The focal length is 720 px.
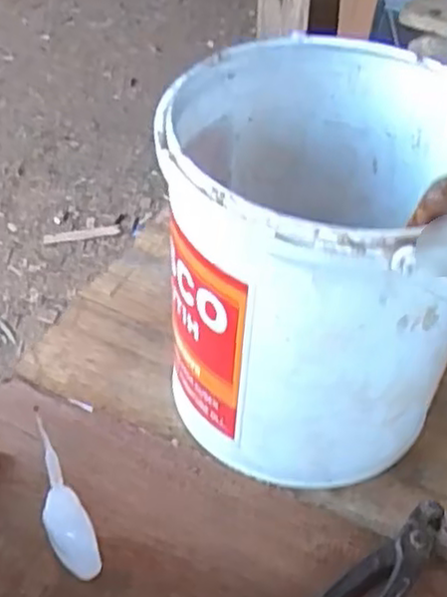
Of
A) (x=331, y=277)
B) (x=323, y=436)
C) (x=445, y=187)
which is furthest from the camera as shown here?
(x=323, y=436)

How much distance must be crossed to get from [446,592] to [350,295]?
189 mm

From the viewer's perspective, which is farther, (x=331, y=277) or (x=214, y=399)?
(x=214, y=399)

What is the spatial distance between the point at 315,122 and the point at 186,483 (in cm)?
22.9

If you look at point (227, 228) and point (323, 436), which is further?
point (323, 436)

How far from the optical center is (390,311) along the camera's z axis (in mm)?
328

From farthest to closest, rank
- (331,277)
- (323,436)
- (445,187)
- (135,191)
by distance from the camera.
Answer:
(135,191) > (323,436) > (445,187) > (331,277)

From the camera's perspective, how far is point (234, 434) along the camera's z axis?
1.368 feet

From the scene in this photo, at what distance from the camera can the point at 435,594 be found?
37.6cm

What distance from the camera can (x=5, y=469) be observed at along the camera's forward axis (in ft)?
1.414

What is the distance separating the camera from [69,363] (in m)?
0.497

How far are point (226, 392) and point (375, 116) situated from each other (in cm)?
18.6

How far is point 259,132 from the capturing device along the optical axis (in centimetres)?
44.8

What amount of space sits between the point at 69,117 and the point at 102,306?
6.793 ft

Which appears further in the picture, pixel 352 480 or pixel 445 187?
pixel 352 480

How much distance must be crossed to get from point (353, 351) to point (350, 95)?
0.560 ft

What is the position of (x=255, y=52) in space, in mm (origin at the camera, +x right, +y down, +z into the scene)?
(19, -131, 420)

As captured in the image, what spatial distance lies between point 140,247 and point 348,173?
19.2cm

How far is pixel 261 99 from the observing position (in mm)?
434

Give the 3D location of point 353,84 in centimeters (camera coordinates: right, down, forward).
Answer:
(7.6, -12.0, 43.8)

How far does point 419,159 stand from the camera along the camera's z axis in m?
0.452

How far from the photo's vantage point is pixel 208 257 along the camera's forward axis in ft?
1.137

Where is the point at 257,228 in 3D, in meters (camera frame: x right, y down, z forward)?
(0.015, -0.028, 0.316)
